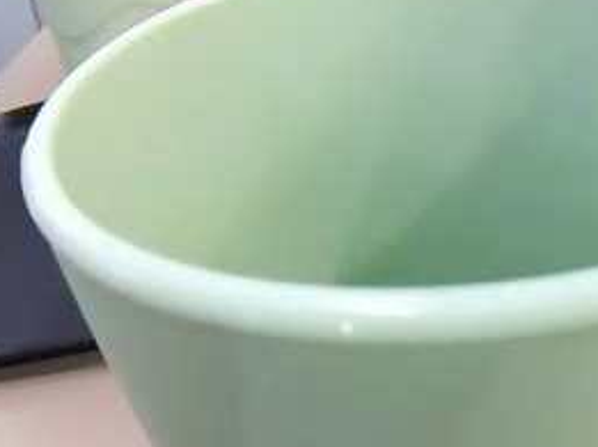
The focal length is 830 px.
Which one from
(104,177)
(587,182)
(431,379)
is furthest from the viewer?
(587,182)

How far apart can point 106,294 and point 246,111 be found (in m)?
0.05

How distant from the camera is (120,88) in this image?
0.314 feet

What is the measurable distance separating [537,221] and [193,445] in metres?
0.07

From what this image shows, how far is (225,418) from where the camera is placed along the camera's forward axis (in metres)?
0.06

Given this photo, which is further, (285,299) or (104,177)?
(104,177)

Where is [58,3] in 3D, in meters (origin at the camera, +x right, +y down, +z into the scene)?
(-0.130, -0.114, 0.417)

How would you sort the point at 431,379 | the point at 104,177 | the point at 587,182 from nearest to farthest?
the point at 431,379, the point at 104,177, the point at 587,182

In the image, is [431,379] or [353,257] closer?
[431,379]

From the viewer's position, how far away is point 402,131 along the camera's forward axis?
121mm

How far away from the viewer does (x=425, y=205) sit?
12.6cm

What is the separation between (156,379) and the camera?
2.59 inches

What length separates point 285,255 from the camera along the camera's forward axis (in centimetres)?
12.2

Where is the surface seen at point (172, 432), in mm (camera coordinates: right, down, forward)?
(-11, 18, 71)

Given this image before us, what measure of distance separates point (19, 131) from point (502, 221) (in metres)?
0.59

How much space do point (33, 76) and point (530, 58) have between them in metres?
0.75

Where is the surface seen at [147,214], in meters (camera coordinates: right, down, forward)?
(-0.019, -0.001, 0.100)

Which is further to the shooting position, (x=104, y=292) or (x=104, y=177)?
(x=104, y=177)

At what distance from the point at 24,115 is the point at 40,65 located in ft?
0.61

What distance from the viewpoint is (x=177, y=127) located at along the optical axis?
0.343 ft

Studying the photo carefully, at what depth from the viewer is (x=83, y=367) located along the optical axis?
361mm

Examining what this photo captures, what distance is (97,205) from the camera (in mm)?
89

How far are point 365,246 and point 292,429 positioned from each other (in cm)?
6.9
